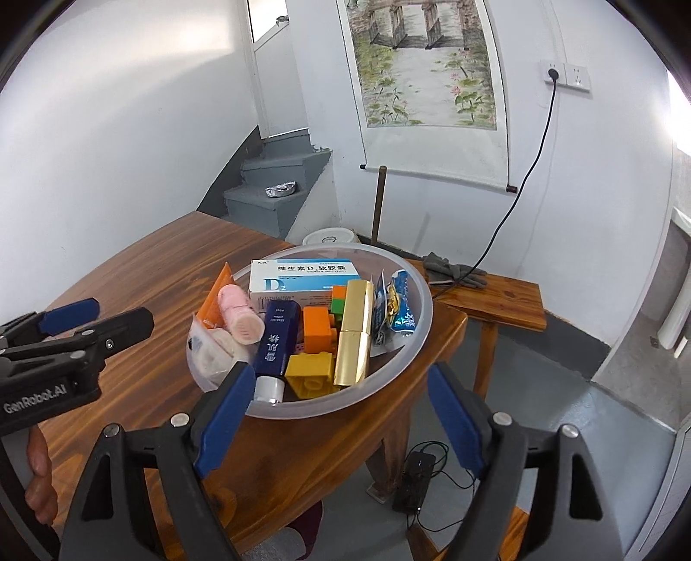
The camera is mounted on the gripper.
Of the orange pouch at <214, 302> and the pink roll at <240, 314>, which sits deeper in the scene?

That's the orange pouch.

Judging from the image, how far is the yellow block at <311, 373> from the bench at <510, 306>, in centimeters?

72.0cm or so.

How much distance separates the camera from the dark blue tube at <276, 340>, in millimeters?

It's 191mm away.

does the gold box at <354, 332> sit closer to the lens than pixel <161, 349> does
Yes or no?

Yes

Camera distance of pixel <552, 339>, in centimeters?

Close to 88.8cm.

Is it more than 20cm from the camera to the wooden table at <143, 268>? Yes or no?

Yes

